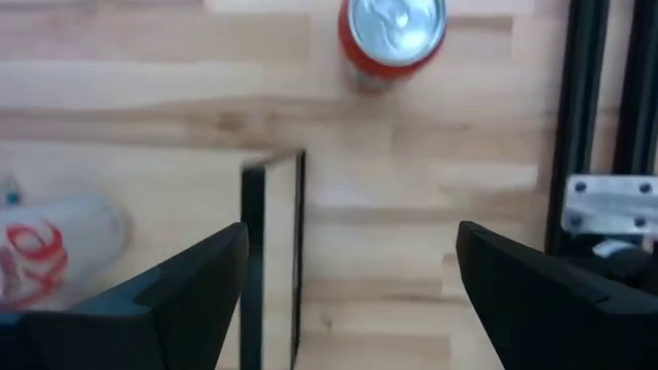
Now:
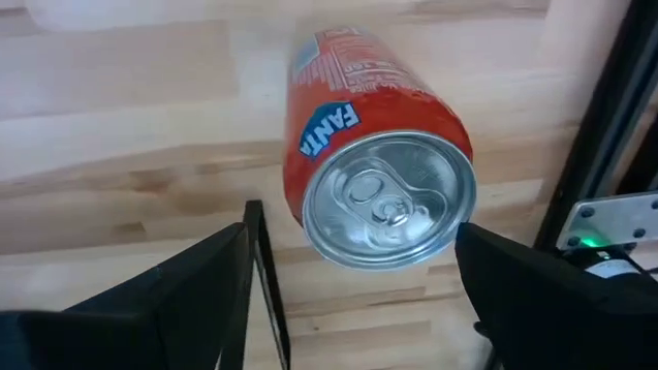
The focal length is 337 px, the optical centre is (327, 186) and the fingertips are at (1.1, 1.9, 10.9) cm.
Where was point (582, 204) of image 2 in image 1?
[573, 178]
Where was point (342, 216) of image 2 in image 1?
[371, 22]
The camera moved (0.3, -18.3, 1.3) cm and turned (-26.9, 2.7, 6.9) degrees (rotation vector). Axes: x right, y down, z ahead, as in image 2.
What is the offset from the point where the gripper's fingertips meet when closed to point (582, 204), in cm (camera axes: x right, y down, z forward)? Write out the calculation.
Match in image 1: (573, 178)
Lens distortion: small
Without the rotation = (573, 178) rotated by (26.9, -2.7, -6.9) degrees = (572, -26)
Parallax in y = -26 − 204 = -230 px
Pixels from centre = -26 − 186 = -212 px
Depth = (focal length × move down − pixels from centre × move ahead) / parallax = (337 × (-18.3) − (-212) × 1.3) / (-230) = (-6167.1 − (-275.6)) / (-230) = -5891.5 / (-230) = 25.6 cm
Right of the camera ≈ 19.6 cm
Down from the camera ≈ 1.4 cm
Offset = (right, down, depth) − fingertips = (19.6, 1.4, 25.6) − (1.1, 1.9, 10.9) = (18.5, -0.5, 14.7) cm
Is that point where the fingertips would close? no
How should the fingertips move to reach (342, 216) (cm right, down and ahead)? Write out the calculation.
Match in image 1: (371, 22)
Lens distortion: small
Without the rotation = (371, 22) rotated by (26.9, -2.7, -6.9) degrees = (330, -263)
Parallax in y = -263 − 216 = -479 px
Pixels from centre = -263 − 186 = -449 px
Depth = (focal length × move down − pixels from centre × move ahead) / parallax = (337 × (-18.3) − (-449) × 1.3) / (-479) = (-6167.1 − (-583.7)) / (-479) = -5583.4 / (-479) = 11.7 cm
Right of the camera = (x − centre x) × depth / focal length = (342 − 327) × 11.7 / 337 = 0.5 cm
Down from the camera = (y − centre y) × depth / focal length = (216 − 186) × 11.7 / 337 = 1.0 cm
Offset = (right, down, depth) − fingertips = (0.5, 1.0, 11.7) − (1.1, 1.9, 10.9) = (-0.6, -0.9, 0.8) cm
Is that point where the fingertips would close? maybe
